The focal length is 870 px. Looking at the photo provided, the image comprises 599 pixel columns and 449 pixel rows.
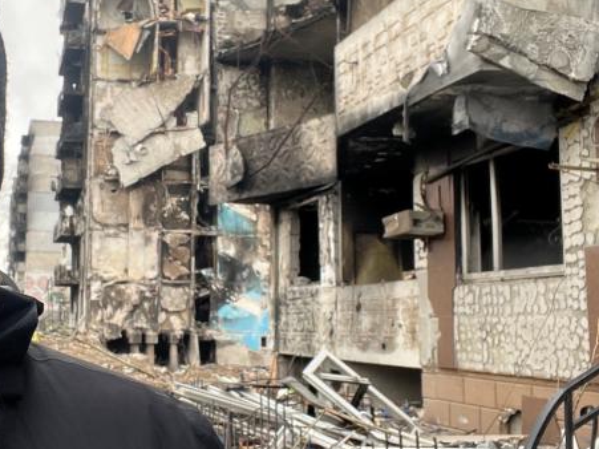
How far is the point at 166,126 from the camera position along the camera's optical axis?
31838mm

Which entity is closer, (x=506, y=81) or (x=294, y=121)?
(x=506, y=81)

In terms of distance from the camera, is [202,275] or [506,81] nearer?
[506,81]

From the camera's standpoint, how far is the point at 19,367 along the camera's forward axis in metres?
1.47

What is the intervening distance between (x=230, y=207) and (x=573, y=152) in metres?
17.9

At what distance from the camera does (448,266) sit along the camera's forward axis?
1208cm

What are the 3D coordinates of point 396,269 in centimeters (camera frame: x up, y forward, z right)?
(-80, 1608, 174)

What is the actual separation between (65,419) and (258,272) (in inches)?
948

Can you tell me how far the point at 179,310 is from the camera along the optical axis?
1229 inches

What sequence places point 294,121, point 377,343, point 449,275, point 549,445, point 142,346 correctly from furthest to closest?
point 142,346, point 294,121, point 377,343, point 449,275, point 549,445

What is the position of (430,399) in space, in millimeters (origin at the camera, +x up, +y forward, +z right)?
(-2446, 12513, 1819)

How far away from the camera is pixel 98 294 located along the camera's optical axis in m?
31.3

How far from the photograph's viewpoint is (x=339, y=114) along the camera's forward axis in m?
12.9

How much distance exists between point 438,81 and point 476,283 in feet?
9.78

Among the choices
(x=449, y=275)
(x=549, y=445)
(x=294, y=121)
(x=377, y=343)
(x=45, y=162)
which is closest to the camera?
(x=549, y=445)

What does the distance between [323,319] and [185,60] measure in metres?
19.9

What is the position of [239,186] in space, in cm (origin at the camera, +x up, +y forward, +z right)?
(73, 1654, -116)

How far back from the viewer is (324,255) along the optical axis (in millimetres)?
16110

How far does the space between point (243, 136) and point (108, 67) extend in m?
18.6

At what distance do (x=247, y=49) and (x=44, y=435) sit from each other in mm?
16252

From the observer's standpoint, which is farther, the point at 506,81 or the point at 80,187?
the point at 80,187

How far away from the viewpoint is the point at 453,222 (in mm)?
12000

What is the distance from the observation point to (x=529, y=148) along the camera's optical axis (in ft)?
34.2
